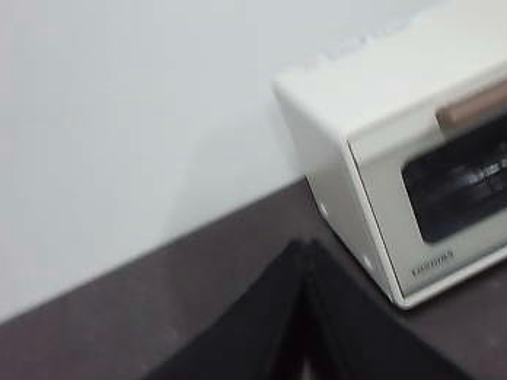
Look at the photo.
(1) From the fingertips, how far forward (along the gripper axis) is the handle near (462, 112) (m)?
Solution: 0.367 m
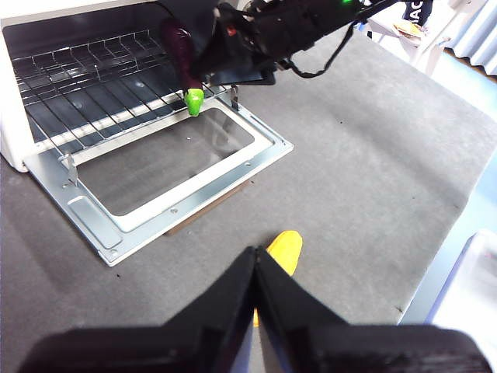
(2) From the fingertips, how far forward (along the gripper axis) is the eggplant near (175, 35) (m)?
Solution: 0.385 m
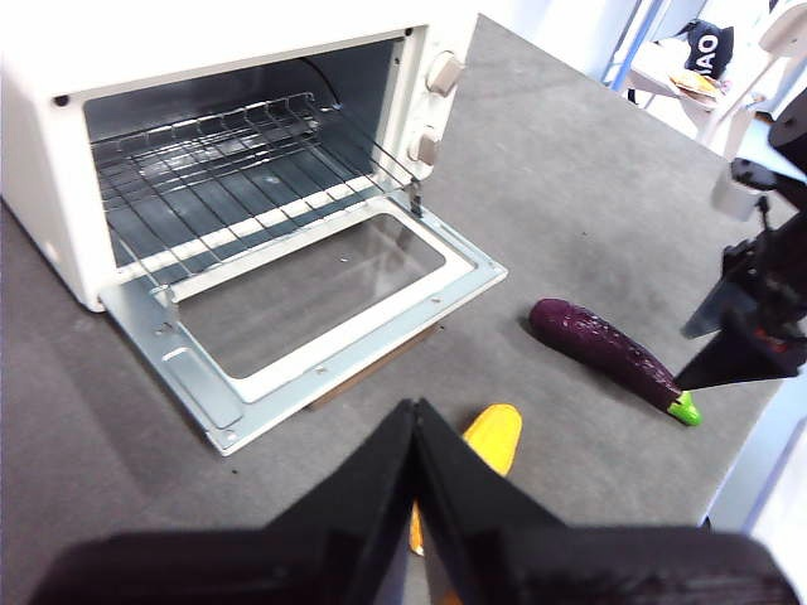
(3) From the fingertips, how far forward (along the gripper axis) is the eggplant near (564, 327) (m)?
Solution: 0.365 m
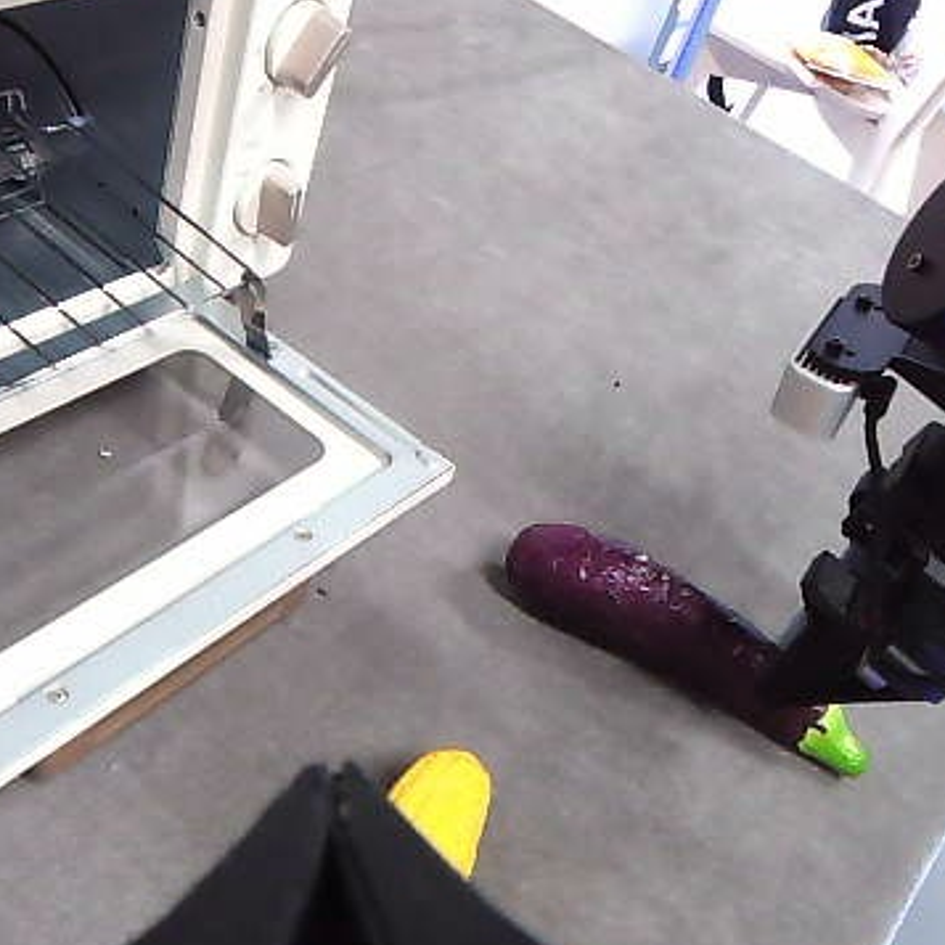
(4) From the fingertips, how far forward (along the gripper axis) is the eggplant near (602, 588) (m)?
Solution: 0.365 m
